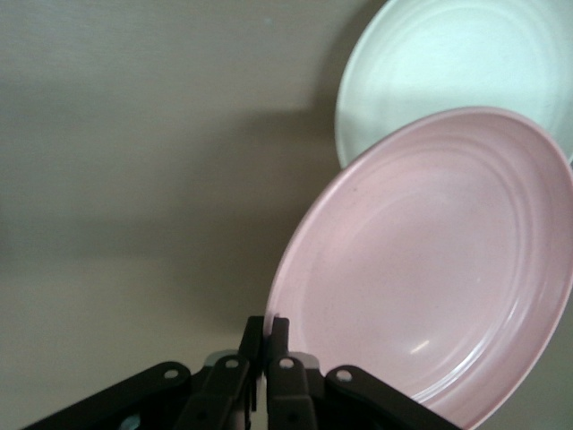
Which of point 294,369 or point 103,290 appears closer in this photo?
point 294,369

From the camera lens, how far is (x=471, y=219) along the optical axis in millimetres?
187

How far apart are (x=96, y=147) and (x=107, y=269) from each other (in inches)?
4.05

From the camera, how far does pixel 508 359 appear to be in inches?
8.44

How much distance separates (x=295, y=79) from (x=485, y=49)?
135mm

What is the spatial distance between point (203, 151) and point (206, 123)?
21mm

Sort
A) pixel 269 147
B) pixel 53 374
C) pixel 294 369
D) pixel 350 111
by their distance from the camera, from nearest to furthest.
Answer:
pixel 294 369
pixel 350 111
pixel 269 147
pixel 53 374

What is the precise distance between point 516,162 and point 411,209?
59mm

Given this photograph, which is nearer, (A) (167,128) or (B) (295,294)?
(B) (295,294)

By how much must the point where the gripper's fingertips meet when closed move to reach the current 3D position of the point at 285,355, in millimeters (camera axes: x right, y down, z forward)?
(9, -13, -40)

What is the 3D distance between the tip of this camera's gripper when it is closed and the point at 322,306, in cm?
3.4

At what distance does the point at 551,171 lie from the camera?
17.8 cm

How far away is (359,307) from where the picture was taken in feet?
0.596

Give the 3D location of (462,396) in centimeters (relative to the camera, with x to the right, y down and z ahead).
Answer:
(10.7, 11.0, 21.2)

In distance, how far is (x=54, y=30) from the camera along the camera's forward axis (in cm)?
22.1

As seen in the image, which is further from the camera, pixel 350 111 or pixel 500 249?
pixel 350 111

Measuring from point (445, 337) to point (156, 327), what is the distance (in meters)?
0.246

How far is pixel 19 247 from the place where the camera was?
0.901 ft

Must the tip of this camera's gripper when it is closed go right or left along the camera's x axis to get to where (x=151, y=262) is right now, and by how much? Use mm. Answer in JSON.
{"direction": "left", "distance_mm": 106}

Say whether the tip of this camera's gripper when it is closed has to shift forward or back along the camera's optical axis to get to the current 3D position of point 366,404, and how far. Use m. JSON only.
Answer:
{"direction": "back", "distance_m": 0.067}

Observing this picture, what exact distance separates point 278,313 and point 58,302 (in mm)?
242

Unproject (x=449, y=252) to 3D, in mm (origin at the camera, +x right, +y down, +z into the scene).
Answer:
(88, 18, 189)

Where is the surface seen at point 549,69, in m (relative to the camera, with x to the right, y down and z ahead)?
(0.189, -0.109, 0.250)

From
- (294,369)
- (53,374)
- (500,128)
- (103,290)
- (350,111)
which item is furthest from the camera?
(53,374)

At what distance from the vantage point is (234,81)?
24.5 centimetres

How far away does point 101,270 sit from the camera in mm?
290

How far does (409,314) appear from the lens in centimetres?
19.3
